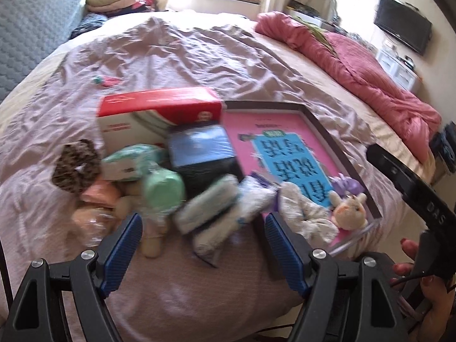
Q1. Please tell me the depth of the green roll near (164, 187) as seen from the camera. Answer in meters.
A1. Roughly 0.188 meters

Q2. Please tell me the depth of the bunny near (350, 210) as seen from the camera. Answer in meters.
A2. Roughly 0.217 meters

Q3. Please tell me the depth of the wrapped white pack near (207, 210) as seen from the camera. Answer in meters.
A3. Roughly 0.192 meters

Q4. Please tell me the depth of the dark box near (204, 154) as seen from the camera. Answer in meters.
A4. Roughly 0.225 meters

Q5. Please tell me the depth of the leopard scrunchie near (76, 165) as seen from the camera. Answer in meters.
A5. Roughly 0.192 meters

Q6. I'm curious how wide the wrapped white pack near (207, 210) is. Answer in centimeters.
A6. Roughly 2.8 centimeters

